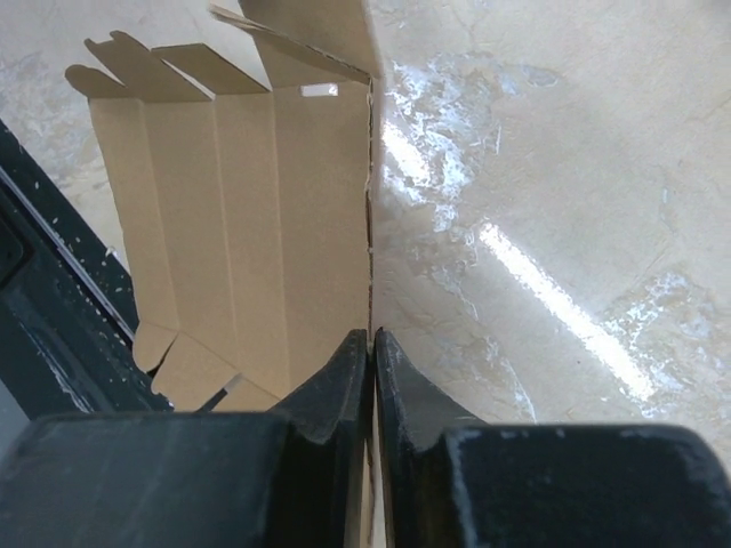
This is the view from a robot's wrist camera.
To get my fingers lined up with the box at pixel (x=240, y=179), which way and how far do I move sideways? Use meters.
left 0.071 m

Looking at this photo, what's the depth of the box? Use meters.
about 0.241 m

